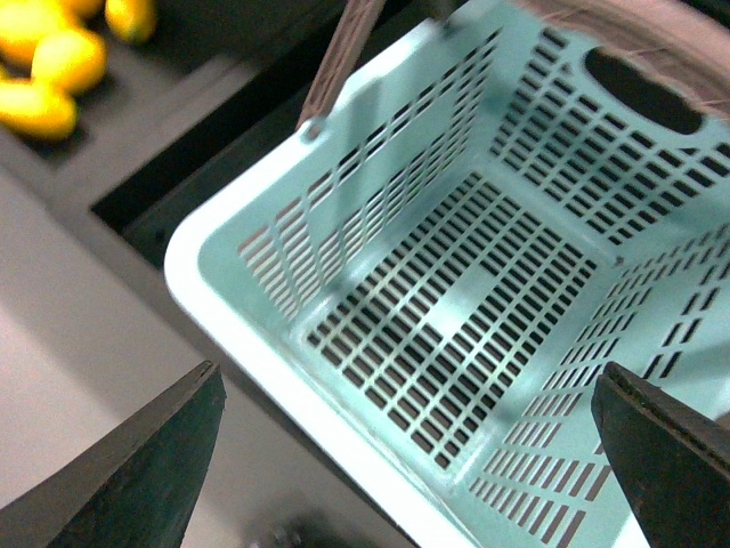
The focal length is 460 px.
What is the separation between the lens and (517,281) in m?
0.461

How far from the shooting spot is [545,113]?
41.7 cm

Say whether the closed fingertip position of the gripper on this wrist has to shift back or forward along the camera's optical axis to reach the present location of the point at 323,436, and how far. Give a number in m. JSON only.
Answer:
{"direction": "forward", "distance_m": 0.096}

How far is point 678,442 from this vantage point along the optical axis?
75 millimetres

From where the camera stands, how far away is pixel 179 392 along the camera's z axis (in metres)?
0.085

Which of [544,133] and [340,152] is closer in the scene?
[340,152]

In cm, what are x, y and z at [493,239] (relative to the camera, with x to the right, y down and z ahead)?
(13.5, -4.2, 47.7)

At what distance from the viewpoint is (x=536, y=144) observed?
450mm

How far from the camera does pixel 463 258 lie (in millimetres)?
469

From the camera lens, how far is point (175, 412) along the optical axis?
0.262 ft

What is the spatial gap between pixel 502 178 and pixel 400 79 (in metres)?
0.243

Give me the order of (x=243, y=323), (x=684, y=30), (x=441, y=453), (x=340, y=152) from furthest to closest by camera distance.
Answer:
1. (x=441, y=453)
2. (x=340, y=152)
3. (x=243, y=323)
4. (x=684, y=30)

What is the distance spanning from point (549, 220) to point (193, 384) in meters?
0.474

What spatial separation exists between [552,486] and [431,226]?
0.902ft

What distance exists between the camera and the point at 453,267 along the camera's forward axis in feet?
1.532

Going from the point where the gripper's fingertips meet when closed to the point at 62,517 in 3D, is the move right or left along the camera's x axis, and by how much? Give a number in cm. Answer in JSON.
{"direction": "left", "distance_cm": 4.9}

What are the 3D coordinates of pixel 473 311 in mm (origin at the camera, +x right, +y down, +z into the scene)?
(107, 31, 446)

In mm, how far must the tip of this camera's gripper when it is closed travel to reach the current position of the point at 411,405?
321

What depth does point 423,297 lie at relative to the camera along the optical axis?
0.447 metres

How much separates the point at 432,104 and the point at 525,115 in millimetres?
126

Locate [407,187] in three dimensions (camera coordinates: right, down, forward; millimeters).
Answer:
(41, -87, 433)

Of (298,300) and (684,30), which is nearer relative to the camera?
(684,30)

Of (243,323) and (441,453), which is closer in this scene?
(243,323)

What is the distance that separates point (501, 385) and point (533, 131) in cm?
24.6

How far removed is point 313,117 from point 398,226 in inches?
8.67

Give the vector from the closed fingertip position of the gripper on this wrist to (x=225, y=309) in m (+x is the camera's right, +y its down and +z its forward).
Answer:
(-0.077, -0.006, 0.120)

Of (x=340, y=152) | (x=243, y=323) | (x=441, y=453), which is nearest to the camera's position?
(x=243, y=323)
